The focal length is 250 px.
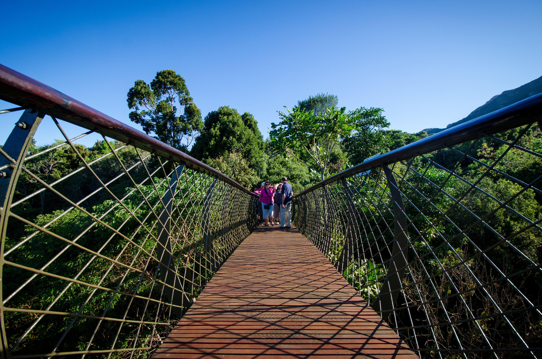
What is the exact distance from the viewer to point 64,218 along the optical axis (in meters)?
5.95

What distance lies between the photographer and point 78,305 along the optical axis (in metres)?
4.60

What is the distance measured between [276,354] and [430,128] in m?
64.5

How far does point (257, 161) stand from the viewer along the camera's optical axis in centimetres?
1688

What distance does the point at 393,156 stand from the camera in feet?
4.99

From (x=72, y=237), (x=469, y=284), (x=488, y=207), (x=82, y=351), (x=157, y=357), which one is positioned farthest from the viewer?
(x=488, y=207)

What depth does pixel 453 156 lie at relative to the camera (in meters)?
22.9

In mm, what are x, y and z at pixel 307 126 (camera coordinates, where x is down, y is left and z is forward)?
(-1740, -1215, 8273)

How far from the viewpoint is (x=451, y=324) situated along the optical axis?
110 centimetres

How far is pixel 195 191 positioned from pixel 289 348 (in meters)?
1.34

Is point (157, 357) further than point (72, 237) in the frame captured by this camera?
No

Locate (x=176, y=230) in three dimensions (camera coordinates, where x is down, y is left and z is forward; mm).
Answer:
(866, 1595, 4238)

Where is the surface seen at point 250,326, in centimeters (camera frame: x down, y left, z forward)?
(86, 12, 147)

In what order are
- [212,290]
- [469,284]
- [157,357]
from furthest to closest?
[469,284] → [212,290] → [157,357]

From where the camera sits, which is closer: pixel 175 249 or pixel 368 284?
pixel 368 284

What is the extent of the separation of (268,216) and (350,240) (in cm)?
451

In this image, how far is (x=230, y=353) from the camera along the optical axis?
124 cm

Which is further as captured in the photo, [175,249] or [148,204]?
[175,249]

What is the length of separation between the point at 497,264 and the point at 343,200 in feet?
30.5

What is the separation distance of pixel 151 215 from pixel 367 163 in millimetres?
4078

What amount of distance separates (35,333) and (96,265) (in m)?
2.86

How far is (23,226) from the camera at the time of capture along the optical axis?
13.7 m

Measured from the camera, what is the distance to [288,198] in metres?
5.72
